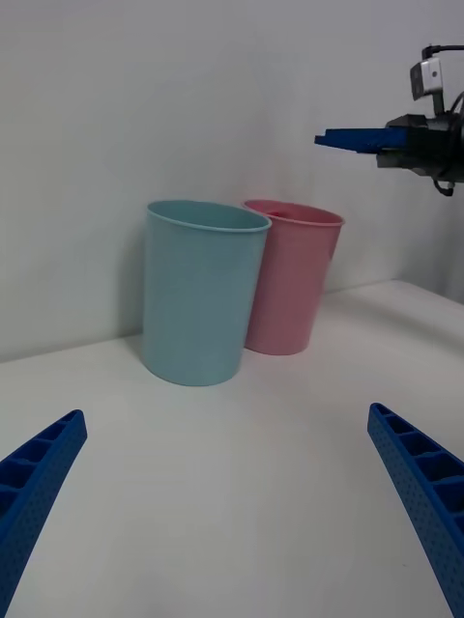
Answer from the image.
Does the photo show a pink bin? True or false?

true

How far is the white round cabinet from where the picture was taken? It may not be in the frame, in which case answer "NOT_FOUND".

NOT_FOUND

Where in the image can you see the white table? It may not be in the frame, in which case answer "NOT_FOUND".

(x=242, y=482)

Give a pixel on a light blue bin, and its distance along the optical axis in inches. It may not be in the frame, in which case answer "NOT_FOUND".

(x=201, y=290), 17.4 inches

